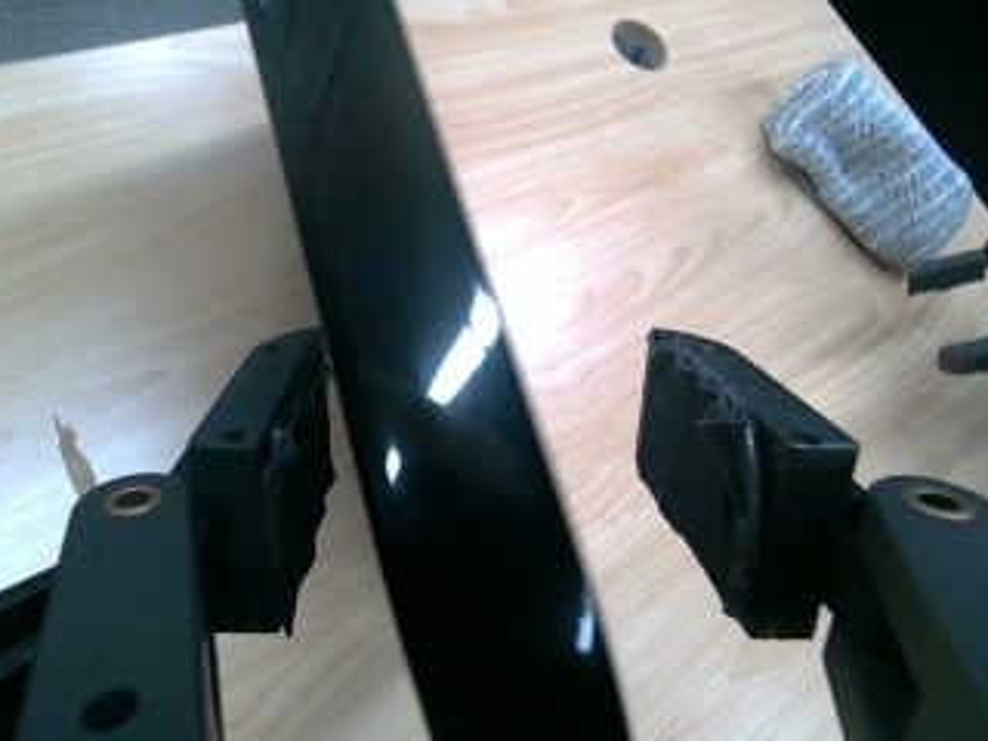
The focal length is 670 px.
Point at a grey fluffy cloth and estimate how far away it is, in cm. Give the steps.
Pixel: (859, 152)
Endpoints: (792, 87), (947, 242)
Apparent size = √((947 - 792)² + (242 - 87)²) = 219 px
Real size ≈ 15.8 cm
Distance from the camera = focal length × real size / apparent size = 670 × 15.8 / 219 = 48.3 cm
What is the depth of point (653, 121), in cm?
49.1
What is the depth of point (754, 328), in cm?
45.1
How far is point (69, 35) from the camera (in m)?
1.108
